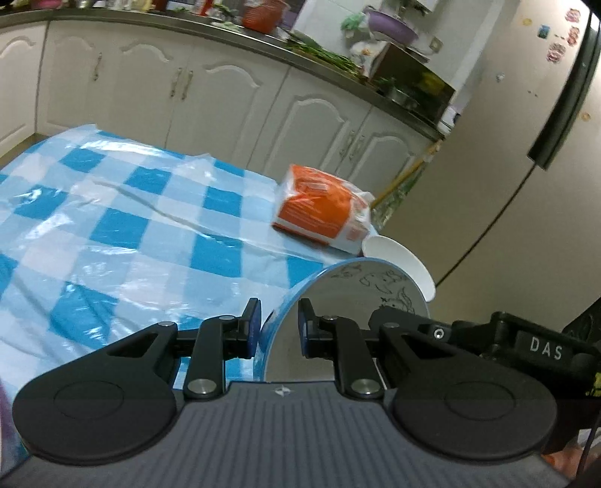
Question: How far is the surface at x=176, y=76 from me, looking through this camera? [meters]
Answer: The camera is 0.877 meters from the surface at x=176, y=76.

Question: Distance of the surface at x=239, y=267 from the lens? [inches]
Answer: 10.6 inches.

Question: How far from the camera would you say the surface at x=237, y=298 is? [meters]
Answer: Close to 0.241 meters.

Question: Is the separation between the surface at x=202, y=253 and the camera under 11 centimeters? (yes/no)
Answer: no

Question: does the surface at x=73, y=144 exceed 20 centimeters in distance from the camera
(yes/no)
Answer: yes

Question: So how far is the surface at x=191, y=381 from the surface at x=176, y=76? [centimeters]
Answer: Around 111.9 centimeters.

